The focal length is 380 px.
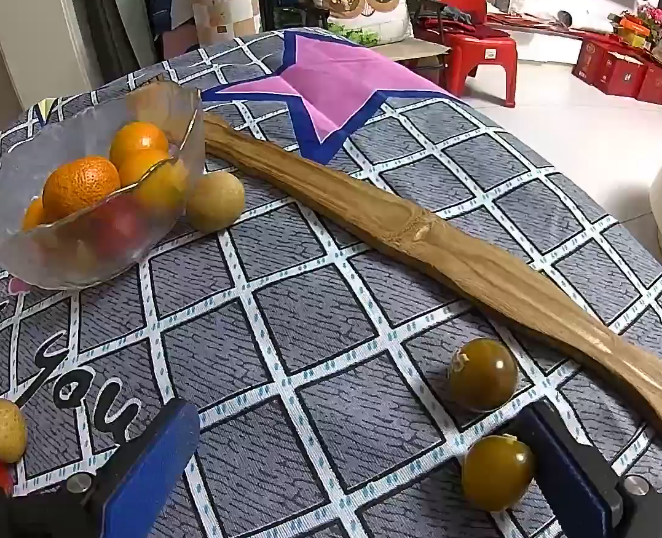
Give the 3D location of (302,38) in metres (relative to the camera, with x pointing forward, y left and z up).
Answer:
(0.324, 0.031, 0.228)

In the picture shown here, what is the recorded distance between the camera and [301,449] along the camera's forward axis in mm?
105

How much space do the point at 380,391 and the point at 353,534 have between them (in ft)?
0.152

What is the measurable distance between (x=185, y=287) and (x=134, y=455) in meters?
0.082

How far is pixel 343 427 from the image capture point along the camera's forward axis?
0.354 ft

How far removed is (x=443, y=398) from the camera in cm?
11.2

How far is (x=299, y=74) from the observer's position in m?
0.274

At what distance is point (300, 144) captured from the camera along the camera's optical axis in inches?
8.17

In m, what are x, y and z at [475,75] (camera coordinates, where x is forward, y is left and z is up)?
(1.575, -0.680, 0.950)

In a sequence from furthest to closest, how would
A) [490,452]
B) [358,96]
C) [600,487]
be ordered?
[358,96] > [490,452] > [600,487]

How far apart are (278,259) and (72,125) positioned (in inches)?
6.38

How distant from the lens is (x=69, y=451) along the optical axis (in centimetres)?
10.2

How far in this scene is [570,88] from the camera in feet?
5.329

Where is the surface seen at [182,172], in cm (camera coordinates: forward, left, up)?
(14.2, 6.0, 3.9)

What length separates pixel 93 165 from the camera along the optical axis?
0.130 metres

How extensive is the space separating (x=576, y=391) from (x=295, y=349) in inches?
3.96

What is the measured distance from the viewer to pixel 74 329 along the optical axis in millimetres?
136

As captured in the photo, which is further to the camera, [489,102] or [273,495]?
[489,102]

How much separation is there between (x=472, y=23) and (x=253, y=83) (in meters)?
1.536

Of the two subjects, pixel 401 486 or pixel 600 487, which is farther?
pixel 401 486

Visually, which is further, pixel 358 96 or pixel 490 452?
pixel 358 96

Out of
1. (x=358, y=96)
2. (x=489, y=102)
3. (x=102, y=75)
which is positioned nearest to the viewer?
(x=358, y=96)

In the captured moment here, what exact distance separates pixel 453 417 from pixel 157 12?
1319mm
